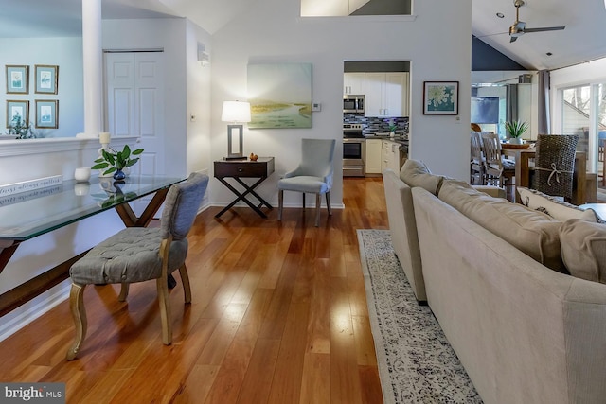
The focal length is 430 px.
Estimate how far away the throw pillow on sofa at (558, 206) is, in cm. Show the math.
Edge pixels: (516, 194), (601, 222)
Physical span ≈ 36.0 cm
Span in pixels = √((601 - 516)² + (222 - 194)²) = 89 px
Distance from the camera = focal length · physical span / span in pixels = 430 · 36.0 / 89 = 173.9 cm
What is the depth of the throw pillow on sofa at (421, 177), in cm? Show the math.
Edge pixels: (401, 168), (441, 185)
Physical span ≈ 28.1 cm
Span in pixels = √((441 - 401)² + (185 - 168)²) = 43 px
Distance from the camera = focal length · physical span / span in pixels = 430 · 28.1 / 43 = 281.0 cm
